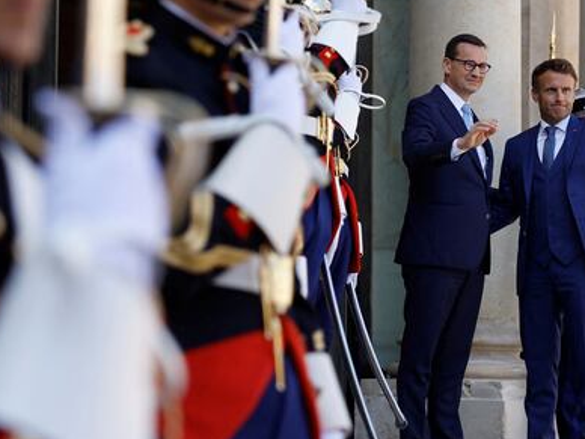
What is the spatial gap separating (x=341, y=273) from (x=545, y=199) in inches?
67.5

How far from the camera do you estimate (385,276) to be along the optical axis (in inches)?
393

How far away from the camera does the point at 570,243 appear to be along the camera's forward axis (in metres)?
7.99

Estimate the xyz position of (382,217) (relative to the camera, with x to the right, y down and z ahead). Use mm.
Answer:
(480, -8, 10056)

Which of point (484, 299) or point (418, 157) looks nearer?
point (418, 157)

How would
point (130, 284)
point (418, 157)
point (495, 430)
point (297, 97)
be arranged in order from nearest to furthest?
point (130, 284) < point (297, 97) < point (418, 157) < point (495, 430)

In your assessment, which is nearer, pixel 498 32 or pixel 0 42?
pixel 0 42

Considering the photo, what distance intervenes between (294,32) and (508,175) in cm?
468

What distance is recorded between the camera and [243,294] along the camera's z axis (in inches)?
115

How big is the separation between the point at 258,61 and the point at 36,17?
1.28 meters

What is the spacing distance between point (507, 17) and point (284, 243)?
637cm

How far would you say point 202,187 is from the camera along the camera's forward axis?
2.78 m

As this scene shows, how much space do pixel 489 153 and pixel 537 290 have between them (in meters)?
0.66

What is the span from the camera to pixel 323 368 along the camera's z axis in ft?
10.2

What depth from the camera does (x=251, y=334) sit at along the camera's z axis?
9.52ft

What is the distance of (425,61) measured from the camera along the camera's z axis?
9.16 meters

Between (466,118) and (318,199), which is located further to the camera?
(466,118)

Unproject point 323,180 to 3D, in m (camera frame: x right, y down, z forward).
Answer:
(0.05, -0.06, 2.96)

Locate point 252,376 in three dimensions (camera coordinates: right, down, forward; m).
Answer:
(-0.06, 0.24, 2.85)

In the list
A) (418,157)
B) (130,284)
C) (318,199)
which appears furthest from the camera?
(418,157)

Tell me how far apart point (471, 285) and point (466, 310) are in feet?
0.33

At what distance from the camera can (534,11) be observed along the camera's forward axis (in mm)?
10678

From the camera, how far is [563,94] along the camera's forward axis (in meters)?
8.05
